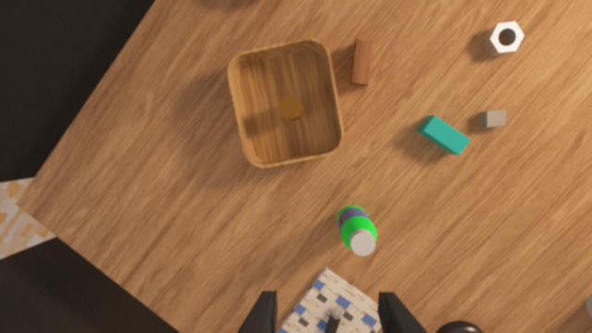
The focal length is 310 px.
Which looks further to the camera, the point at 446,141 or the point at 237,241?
the point at 237,241

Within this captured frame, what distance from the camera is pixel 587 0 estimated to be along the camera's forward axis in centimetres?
43.0

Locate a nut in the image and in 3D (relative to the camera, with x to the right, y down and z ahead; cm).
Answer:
(511, 35), at (30.3, -18.4, 43.1)

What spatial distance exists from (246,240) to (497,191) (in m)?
0.396

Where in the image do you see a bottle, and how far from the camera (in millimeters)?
(357, 230), 384 millimeters

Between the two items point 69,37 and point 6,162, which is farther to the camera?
point 6,162

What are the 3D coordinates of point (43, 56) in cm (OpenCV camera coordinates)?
(-36.9, -16.0, 44.6)

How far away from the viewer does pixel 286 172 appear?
48.1 cm

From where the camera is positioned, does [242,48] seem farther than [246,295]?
No

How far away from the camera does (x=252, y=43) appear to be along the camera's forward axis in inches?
18.20

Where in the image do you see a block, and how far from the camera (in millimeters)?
(361, 63), 432 millimeters

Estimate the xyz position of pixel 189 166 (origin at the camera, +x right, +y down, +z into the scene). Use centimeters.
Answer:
(-17.1, -0.1, 48.9)

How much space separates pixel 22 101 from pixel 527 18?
758 mm

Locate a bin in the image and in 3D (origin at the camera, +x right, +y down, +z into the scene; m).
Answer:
[265, 92], at (-0.047, -0.112, 0.466)

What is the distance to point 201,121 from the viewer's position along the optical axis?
0.480m

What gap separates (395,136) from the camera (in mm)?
465

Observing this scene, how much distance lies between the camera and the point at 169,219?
0.500 m

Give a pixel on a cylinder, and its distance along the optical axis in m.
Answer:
(290, 107), 0.403 m

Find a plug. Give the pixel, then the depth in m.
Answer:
(333,321), 0.475 m

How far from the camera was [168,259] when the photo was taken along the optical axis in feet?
1.666

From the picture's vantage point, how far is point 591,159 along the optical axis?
453mm

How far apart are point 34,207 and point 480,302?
744 millimetres

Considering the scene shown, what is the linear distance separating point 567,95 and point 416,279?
1.151ft
